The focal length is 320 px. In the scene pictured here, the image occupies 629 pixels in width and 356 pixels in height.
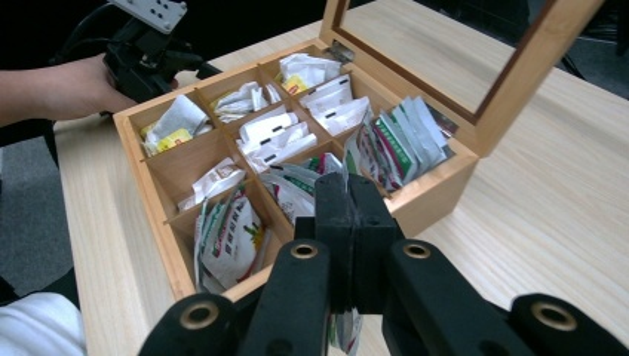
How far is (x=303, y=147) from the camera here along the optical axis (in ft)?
0.86

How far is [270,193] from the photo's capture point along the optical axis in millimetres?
254

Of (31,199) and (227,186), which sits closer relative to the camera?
(227,186)

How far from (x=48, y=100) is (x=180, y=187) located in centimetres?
17.5

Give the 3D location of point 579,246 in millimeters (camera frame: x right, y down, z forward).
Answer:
(225, 59, 271)

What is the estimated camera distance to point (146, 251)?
0.29 metres

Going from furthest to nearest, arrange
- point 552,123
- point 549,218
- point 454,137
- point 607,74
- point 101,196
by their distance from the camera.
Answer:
point 607,74, point 552,123, point 101,196, point 549,218, point 454,137

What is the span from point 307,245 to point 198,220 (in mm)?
169

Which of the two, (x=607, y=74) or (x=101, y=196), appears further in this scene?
(x=607, y=74)

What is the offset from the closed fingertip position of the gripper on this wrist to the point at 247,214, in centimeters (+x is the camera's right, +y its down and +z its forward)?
(-6.0, 2.1, 13.3)

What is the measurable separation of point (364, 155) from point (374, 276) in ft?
0.65

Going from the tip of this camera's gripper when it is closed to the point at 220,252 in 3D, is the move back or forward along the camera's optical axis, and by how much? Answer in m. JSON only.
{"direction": "forward", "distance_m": 0.095}

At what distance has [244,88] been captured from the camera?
0.34 metres

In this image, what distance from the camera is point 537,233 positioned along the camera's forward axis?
0.28m

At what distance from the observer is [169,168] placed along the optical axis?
279mm

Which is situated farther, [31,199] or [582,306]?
[31,199]

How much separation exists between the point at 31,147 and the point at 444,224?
5.280ft

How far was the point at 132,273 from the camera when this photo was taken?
27.9 cm

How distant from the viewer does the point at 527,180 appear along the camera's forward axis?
318 millimetres

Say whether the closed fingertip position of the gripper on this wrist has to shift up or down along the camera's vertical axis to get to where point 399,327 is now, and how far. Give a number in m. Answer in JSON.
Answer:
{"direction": "down", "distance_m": 0.027}

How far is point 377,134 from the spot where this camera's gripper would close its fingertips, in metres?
0.16

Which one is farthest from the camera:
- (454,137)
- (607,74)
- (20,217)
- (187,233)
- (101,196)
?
(607,74)

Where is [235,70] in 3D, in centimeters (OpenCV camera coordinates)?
(-8.3, -11.2, 33.8)

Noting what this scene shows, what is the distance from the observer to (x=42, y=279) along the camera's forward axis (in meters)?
0.94

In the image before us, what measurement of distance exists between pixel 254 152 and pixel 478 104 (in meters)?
0.19

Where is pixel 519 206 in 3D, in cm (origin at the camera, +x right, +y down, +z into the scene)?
(19.2, 2.7, 29.9)

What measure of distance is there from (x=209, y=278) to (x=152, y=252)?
124 mm
